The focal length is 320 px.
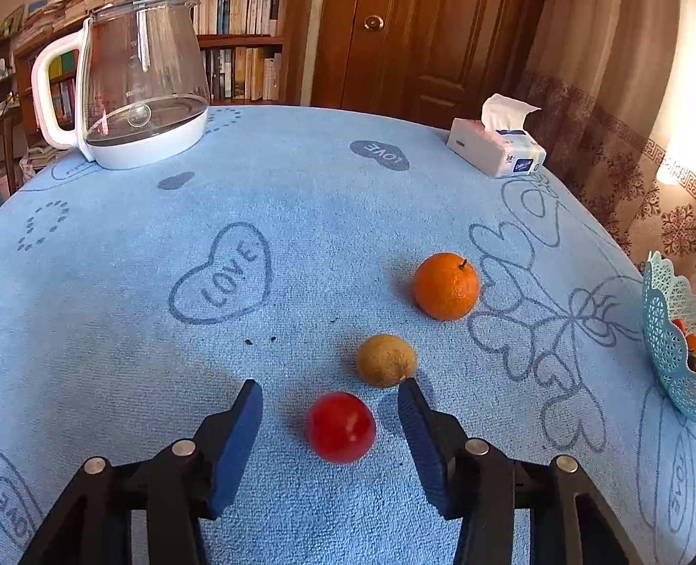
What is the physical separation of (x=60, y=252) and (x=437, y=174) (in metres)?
0.35

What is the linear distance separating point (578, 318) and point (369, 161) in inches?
9.65

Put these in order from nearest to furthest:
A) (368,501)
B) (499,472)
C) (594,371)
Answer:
(499,472), (368,501), (594,371)

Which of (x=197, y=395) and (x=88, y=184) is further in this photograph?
(x=88, y=184)

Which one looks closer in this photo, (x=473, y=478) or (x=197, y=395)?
(x=473, y=478)

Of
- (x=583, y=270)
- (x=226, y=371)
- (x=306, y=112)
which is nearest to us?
(x=226, y=371)

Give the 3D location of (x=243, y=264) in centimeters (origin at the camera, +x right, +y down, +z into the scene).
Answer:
(-6.3, -1.1, 18.5)

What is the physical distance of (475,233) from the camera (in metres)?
0.25

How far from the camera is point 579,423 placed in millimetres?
143

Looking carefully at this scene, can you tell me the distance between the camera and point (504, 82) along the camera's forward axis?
1.01m

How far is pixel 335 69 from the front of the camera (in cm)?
108.2

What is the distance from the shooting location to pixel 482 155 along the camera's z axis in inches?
14.17

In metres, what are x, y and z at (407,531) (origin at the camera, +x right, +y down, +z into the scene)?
(0.026, 0.101, 0.100)

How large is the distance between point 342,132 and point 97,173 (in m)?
0.29

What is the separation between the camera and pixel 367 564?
88 mm

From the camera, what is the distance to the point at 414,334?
173 mm

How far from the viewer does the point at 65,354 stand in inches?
4.63

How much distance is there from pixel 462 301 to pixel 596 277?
213 millimetres

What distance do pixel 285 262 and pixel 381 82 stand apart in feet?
4.02

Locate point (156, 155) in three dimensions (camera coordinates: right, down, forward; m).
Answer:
(-0.189, -0.132, 0.261)

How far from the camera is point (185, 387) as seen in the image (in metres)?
0.13

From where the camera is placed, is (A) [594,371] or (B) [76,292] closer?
(B) [76,292]

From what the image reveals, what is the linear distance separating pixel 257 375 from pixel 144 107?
0.892 ft
